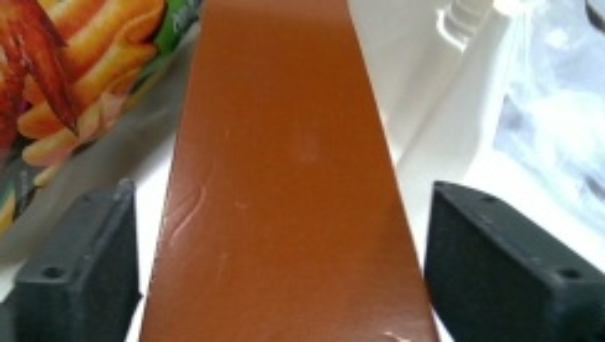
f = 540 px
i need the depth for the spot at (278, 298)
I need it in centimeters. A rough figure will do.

8 centimeters

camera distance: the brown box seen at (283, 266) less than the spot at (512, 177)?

Yes

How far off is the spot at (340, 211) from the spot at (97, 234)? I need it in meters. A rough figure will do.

0.04 meters

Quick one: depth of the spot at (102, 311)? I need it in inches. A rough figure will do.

3 inches

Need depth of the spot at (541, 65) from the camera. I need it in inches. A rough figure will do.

9 inches

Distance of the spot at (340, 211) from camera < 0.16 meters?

Yes

